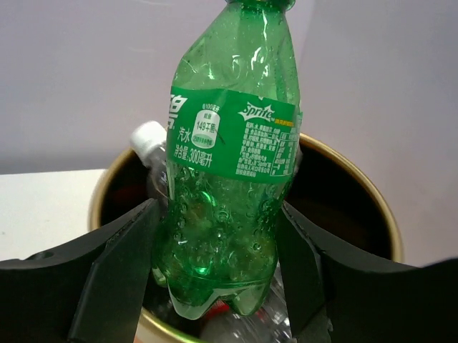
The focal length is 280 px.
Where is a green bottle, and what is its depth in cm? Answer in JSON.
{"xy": [236, 117], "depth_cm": 11.1}
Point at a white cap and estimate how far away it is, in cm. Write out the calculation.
Position in the image: (150, 135)
Edges: (136, 152), (159, 123)
Apparent size = √((159 − 136)² + (152 − 123)²) = 37 px
True size ≈ 3.0 cm
Distance from the camera = focal length × true size ÷ apparent size = 280 × 3.0 ÷ 37 = 22.7 cm
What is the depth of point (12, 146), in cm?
55.7
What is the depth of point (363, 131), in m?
0.435
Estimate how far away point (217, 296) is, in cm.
12.9
